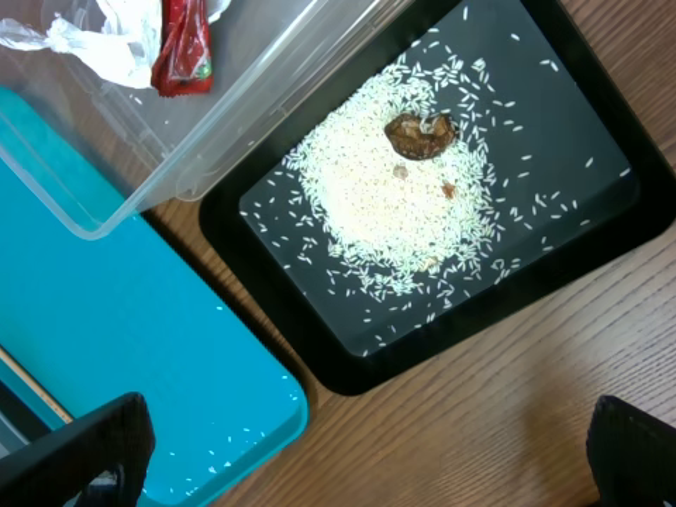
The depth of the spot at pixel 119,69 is thirty-four centimetres.
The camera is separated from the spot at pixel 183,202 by thirty-nine centimetres.
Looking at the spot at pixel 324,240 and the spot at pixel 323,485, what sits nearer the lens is the spot at pixel 324,240.
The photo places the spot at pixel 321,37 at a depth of twenty-seven centimetres.
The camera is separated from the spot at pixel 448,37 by twenty-eight centimetres.
